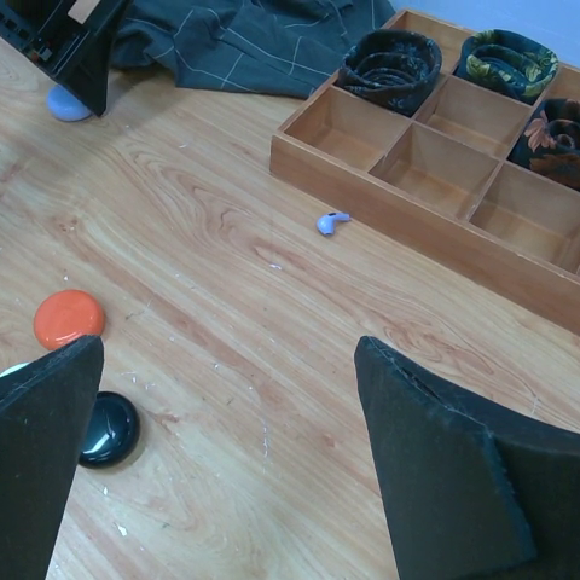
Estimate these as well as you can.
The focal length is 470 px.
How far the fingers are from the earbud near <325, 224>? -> 0.269 meters.
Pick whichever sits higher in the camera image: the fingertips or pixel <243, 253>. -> Pixel <243, 253>.
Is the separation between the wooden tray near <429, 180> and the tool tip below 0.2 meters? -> No.
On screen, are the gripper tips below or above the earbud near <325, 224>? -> Below.
